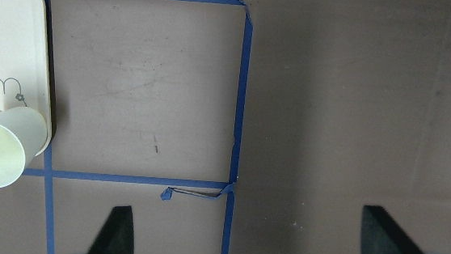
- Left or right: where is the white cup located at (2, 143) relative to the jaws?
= left
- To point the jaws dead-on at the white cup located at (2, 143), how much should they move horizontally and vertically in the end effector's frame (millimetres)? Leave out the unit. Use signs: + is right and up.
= [-281, -54]
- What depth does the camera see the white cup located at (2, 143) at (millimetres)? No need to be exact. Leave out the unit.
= 454
